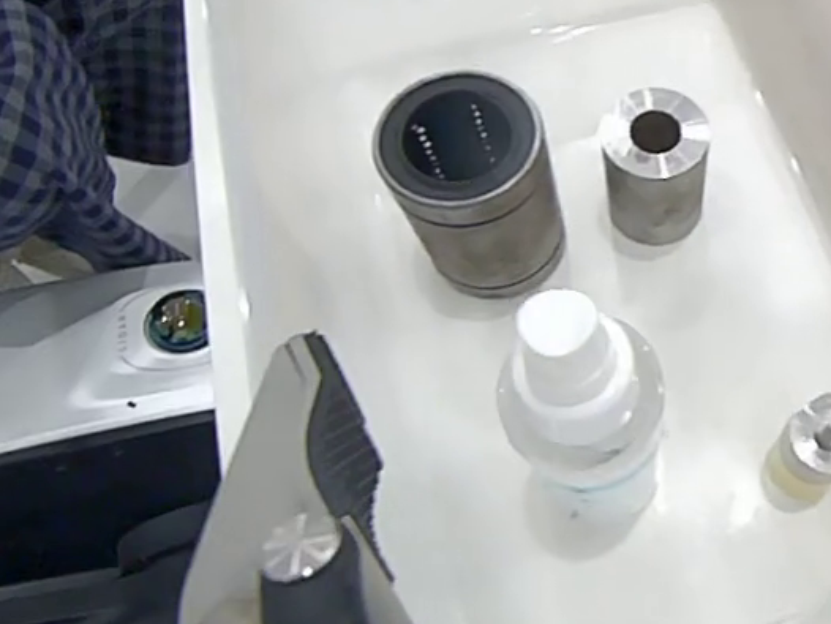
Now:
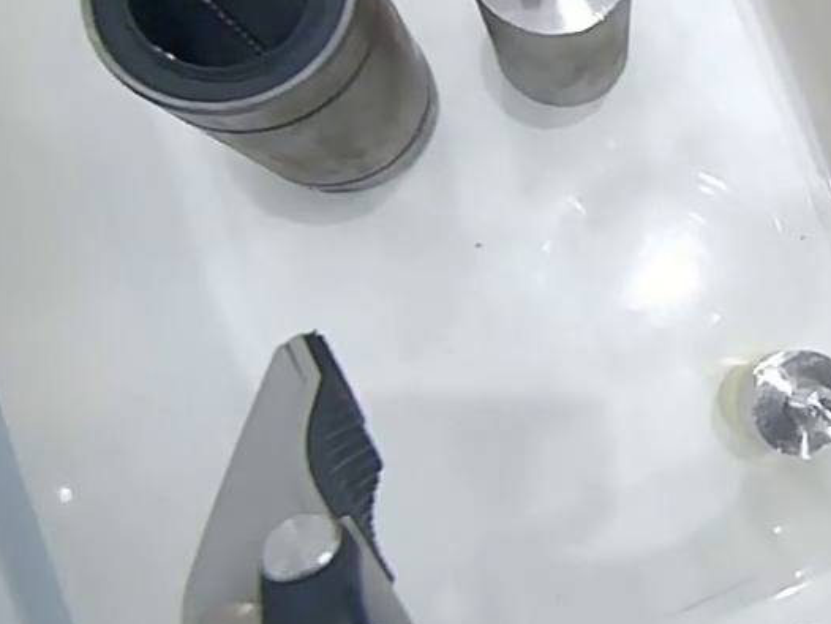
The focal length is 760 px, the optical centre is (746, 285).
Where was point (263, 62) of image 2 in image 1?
[472, 183]
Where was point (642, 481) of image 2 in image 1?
[701, 526]
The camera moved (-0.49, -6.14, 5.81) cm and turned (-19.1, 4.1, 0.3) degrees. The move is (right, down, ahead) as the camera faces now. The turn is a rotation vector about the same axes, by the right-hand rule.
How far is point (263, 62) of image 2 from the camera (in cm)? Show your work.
Match in image 1: (472, 183)
Lens distortion: small
Without the rotation = (472, 183) rotated by (19.1, -4.1, -0.3) degrees = (372, -104)
Shift in y = -104 − 62 = -166 px
Pixels from centre = -104 − 285 = -389 px
Depth = (focal length × move down − pixels from centre × move ahead) ÷ shift = (760 × (-6.14) − (-389) × 5.81) ÷ (-166) = (-4666.4 − (-2260.09)) ÷ (-166) = -2406.31 ÷ (-166) = 14.5 cm
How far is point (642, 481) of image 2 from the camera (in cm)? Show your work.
Match in image 1: (701, 526)
Lens distortion: small
Without the rotation = (701, 526) rotated by (19.1, -4.1, -0.3) degrees = (650, 266)
Shift in y = 266 − 481 = -215 px
Pixels from centre = 266 − 285 = -19 px
Depth = (focal length × move down − pixels from centre × move ahead) ÷ shift = (760 × (-6.14) − (-19) × 5.81) ÷ (-215) = (-4666.4 − (-110.39)) ÷ (-215) = -4556.01 ÷ (-215) = 21.2 cm
